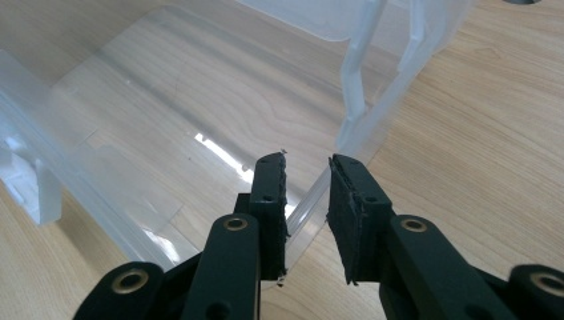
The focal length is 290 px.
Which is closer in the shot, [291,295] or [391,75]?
[291,295]

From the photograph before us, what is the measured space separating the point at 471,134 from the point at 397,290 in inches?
7.84

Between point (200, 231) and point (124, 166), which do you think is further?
point (124, 166)

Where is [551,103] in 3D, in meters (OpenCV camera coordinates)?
(0.212, -0.045, 0.225)

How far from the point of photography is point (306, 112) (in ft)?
0.808

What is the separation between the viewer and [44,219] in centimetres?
17.3

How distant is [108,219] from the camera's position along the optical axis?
8.65 inches

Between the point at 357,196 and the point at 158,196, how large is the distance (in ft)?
0.615

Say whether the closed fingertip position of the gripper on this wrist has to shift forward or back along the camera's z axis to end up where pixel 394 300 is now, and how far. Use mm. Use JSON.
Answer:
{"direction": "back", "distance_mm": 44}

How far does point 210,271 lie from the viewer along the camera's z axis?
57mm

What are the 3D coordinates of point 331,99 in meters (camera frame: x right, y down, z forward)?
(0.044, -0.053, 0.250)

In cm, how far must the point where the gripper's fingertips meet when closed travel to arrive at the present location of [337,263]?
9.9

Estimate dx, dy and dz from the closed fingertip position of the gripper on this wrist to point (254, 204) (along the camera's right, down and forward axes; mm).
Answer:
(-16, 4, -34)

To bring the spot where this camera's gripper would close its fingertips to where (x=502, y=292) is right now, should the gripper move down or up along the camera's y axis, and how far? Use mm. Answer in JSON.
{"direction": "down", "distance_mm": 19}

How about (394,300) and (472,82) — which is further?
(472,82)

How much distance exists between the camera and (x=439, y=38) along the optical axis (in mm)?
269

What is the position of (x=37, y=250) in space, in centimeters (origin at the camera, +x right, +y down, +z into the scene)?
(-18.3, 6.7, 21.6)

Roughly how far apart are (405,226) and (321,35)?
0.856 ft

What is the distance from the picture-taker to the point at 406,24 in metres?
0.283

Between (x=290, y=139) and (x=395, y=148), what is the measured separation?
0.269 feet

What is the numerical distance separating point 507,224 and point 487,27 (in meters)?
0.192

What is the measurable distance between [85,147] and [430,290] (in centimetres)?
28.9

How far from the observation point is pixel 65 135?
10.43 inches

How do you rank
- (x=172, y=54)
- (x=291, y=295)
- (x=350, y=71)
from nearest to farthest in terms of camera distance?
(x=291, y=295), (x=350, y=71), (x=172, y=54)

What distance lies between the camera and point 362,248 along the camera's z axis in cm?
7.8

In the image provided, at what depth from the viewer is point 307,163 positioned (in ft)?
0.734

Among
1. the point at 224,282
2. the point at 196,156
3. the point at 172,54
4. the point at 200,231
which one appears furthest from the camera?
the point at 172,54
